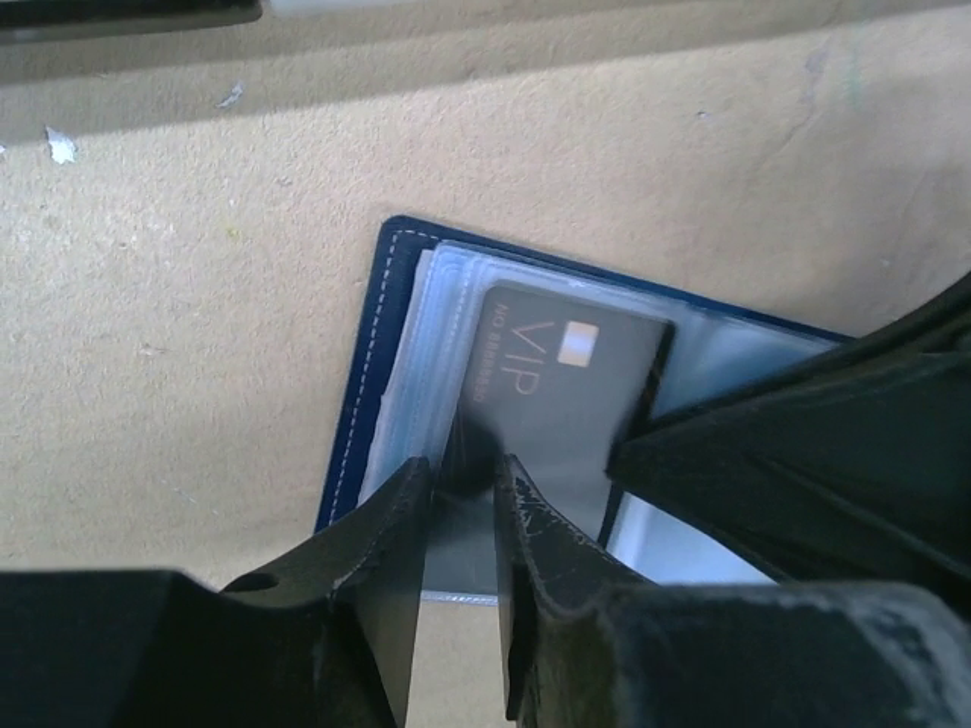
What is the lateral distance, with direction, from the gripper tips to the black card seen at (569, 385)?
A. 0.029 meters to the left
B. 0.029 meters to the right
B.
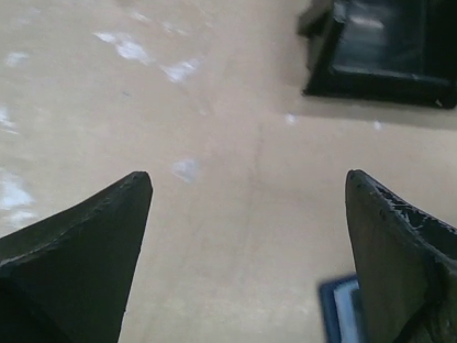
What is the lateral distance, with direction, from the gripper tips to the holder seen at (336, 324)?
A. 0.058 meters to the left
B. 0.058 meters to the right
B.
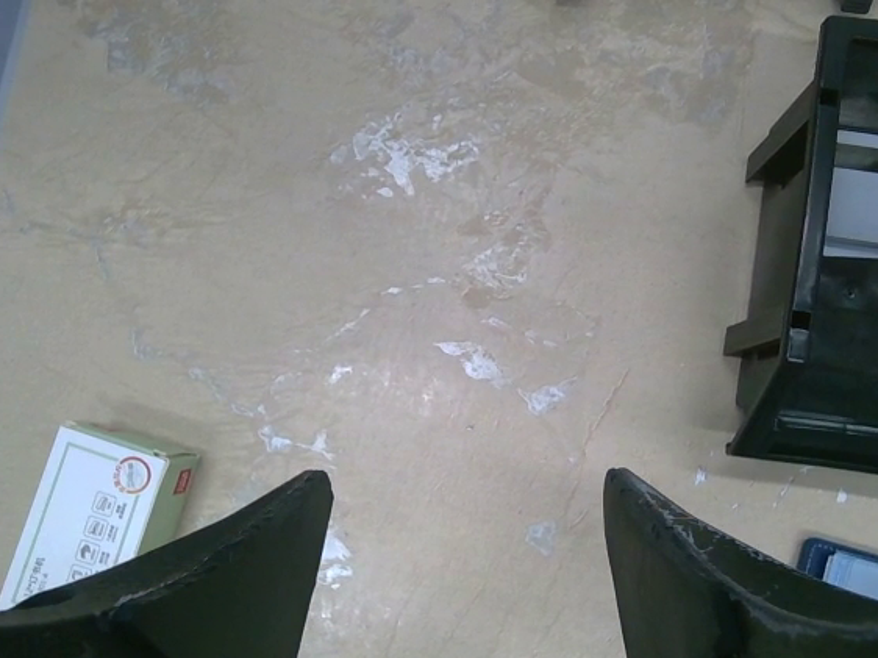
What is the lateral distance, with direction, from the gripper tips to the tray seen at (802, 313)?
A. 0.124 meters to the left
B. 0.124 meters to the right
B.
